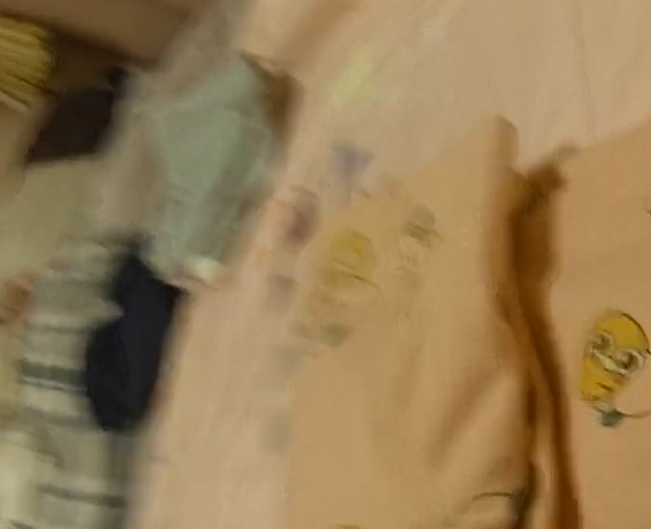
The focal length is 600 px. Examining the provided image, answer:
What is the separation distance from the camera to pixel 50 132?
148.7cm

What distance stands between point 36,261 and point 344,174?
43.35 inches

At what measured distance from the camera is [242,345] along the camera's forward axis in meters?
0.512

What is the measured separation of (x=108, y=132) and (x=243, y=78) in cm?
86.6

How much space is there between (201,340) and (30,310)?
0.607 meters

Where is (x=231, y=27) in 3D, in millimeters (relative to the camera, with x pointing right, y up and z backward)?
(-213, 512, -1210)

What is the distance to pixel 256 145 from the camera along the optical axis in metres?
0.647

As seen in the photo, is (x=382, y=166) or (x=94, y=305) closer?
(x=382, y=166)

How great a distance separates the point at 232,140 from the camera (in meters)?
0.660

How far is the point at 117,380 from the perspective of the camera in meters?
0.851

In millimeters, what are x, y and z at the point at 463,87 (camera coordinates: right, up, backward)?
(65, 91, -287)

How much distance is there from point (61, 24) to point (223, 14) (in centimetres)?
60.0

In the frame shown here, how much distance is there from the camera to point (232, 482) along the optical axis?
0.417 m

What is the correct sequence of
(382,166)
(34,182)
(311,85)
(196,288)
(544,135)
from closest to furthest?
(544,135) < (382,166) < (311,85) < (196,288) < (34,182)

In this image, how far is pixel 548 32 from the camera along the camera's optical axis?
0.230 metres

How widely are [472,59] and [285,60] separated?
1.305ft

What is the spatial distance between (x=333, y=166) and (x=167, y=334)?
426mm

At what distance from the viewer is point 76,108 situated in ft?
4.920

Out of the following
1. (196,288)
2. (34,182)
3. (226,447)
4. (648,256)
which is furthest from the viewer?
(34,182)

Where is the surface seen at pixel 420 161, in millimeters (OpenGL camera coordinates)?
(47, 53, -301)

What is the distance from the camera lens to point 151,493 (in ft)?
2.377

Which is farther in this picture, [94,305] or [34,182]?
[34,182]
